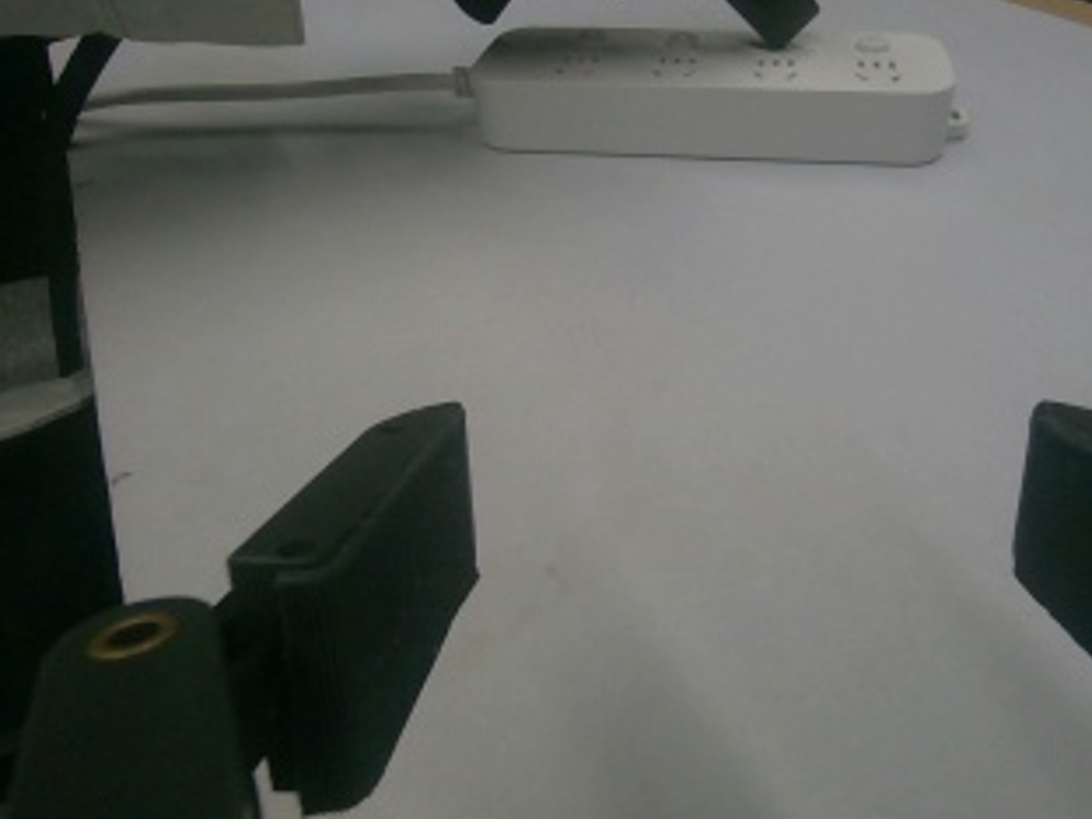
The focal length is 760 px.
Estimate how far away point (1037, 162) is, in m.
0.316
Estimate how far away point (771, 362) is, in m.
0.230
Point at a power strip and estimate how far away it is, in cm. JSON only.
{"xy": [589, 92], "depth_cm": 31.1}
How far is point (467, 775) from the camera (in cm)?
14.6
